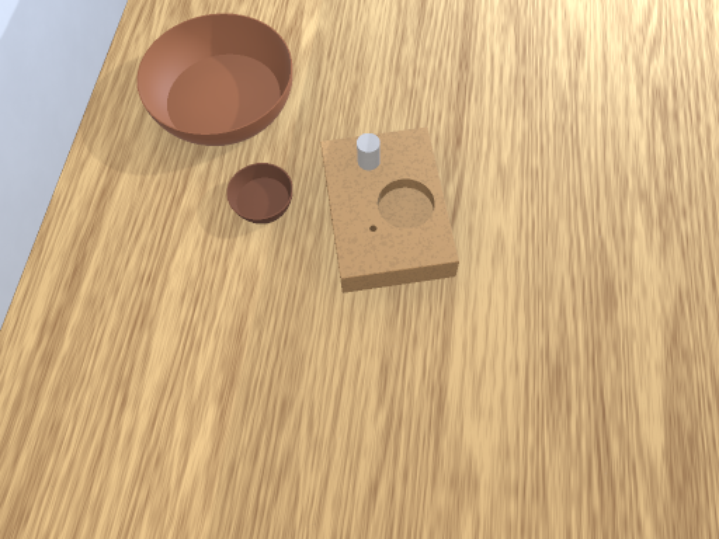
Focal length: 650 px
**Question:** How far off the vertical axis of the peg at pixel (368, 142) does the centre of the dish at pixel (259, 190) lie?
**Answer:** 0.085 meters

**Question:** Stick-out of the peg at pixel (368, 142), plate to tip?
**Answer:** 0.023 meters

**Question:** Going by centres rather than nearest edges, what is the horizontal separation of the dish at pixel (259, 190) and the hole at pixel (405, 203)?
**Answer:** 0.111 meters

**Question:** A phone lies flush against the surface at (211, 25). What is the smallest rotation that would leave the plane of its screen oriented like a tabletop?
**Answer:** 78°

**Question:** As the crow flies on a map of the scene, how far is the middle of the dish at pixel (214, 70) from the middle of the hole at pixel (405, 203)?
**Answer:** 0.190 meters

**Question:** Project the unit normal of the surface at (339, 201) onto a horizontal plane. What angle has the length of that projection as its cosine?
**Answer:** 90°

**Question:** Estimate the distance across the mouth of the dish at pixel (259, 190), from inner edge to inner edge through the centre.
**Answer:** 0.048 meters

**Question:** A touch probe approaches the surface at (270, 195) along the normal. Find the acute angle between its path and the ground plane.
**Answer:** 90°

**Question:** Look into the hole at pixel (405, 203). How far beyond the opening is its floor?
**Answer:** 0.012 meters

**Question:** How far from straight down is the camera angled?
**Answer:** 25°

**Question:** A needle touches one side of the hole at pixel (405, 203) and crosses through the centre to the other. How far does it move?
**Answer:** 0.042 meters

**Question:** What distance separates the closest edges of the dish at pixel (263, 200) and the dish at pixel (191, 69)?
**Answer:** 0.023 meters

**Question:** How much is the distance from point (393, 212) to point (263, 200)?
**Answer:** 0.103 meters

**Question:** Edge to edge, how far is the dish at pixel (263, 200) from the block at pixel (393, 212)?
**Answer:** 0.025 meters

